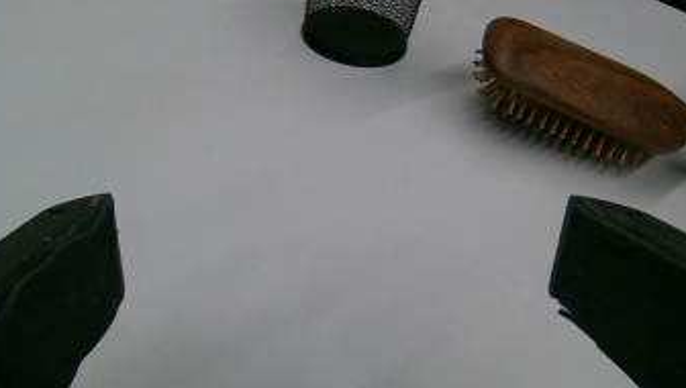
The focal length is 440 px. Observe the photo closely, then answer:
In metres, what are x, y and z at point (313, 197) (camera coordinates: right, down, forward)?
(-0.016, 0.002, 0.231)

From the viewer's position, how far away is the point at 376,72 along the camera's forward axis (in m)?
0.33

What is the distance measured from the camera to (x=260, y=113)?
0.887 feet

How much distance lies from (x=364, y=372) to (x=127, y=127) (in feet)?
0.60

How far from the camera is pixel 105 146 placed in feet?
0.75

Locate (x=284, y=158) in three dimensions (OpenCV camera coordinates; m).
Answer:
(-0.033, -0.020, 0.247)

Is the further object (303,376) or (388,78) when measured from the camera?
(388,78)

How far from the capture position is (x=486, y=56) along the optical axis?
276 mm

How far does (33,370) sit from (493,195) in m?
0.24

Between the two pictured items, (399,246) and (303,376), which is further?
(399,246)

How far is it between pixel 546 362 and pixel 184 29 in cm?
30.9

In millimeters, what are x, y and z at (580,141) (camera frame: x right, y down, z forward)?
(155, -34, 303)

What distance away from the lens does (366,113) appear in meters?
0.29

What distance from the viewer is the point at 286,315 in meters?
0.18

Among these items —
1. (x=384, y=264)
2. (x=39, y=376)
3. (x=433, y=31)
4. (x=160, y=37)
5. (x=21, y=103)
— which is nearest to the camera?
(x=39, y=376)

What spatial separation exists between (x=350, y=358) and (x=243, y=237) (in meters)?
0.07

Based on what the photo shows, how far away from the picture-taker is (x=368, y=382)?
6.66 inches

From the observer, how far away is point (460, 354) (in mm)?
186

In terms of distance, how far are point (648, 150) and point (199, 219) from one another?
0.26m

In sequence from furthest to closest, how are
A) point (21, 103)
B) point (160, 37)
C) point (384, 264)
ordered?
point (160, 37)
point (21, 103)
point (384, 264)

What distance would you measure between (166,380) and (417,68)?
0.27 meters

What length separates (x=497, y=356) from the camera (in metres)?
0.19

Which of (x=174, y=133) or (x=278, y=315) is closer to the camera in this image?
(x=278, y=315)
